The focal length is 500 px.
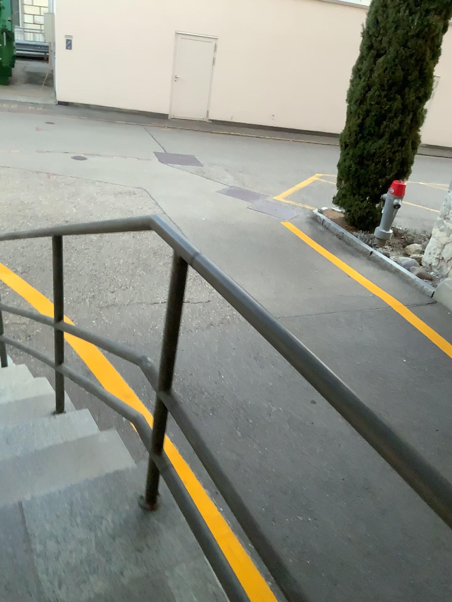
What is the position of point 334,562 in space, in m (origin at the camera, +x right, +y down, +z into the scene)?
(0.55, 1.35, 2.54)

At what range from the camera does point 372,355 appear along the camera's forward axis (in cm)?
425

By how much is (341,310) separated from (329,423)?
163cm

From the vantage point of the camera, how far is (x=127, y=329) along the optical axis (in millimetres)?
4086

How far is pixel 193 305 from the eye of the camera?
14.9 ft

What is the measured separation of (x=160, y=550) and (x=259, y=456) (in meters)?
1.67

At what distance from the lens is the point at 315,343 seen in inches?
169

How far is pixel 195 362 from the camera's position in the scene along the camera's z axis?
3.85 m

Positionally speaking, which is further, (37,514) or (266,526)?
(266,526)

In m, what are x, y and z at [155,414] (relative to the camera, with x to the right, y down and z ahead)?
(-0.20, 0.34, 1.44)

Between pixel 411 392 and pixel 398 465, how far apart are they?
3.41 m

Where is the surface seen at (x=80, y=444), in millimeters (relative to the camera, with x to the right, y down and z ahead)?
(-586, 607, 2027)

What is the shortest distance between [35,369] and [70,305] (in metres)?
1.08

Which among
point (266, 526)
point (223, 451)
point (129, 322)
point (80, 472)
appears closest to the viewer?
point (80, 472)

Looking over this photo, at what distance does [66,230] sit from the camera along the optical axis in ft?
5.77

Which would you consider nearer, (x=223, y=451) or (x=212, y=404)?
(x=223, y=451)

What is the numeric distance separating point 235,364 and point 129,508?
7.52 feet

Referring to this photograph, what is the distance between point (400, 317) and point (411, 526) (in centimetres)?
249

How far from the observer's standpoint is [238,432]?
10.6 ft

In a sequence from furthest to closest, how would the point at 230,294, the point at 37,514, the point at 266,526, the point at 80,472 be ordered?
the point at 266,526 → the point at 80,472 → the point at 37,514 → the point at 230,294

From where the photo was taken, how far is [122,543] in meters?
1.49

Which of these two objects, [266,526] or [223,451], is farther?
[223,451]

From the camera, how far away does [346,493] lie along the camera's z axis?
2916mm
